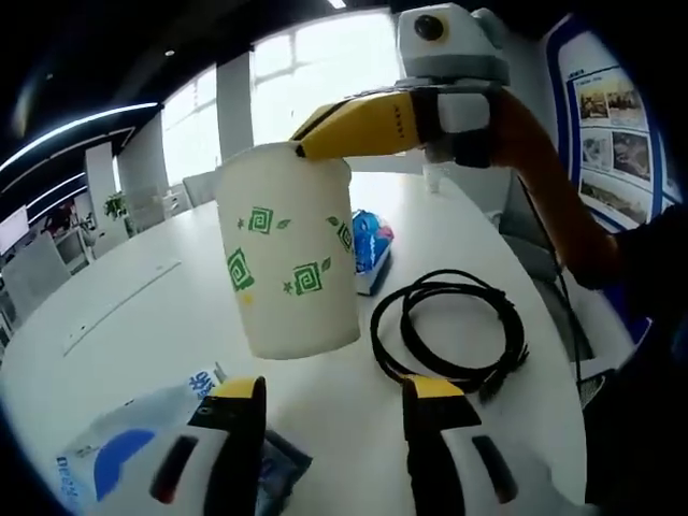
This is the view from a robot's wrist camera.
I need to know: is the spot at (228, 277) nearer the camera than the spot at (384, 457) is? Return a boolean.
False
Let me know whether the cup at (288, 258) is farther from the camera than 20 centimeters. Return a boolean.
False
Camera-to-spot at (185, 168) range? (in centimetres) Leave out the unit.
297
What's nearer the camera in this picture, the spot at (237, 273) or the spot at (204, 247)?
spot at (237, 273)
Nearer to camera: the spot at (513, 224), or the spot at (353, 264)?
spot at (353, 264)
